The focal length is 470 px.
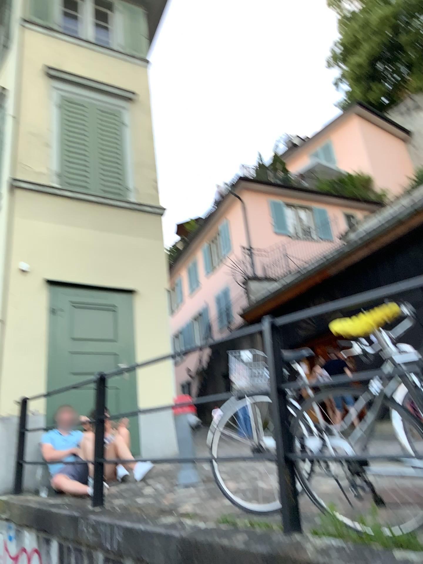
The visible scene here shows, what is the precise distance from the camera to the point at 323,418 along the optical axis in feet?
8.29

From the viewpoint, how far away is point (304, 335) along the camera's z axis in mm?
2215

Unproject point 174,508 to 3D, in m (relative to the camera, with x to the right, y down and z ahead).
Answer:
(-0.28, 1.77, 3.57)

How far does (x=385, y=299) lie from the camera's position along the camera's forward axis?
73.2 inches

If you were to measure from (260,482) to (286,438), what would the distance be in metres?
1.10

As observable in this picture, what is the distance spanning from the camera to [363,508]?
2664 mm

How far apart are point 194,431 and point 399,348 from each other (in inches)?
102

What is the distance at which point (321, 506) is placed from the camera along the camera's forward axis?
82.6 inches

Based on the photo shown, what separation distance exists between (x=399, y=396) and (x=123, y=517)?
182cm

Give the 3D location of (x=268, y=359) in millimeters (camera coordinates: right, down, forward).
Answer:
(356, 507, 2867)

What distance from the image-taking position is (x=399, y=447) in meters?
2.62

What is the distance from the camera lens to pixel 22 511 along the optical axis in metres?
3.77

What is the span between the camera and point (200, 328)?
274 cm

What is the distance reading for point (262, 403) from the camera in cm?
298

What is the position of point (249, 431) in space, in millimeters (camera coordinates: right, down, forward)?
(243, 986, 2971)
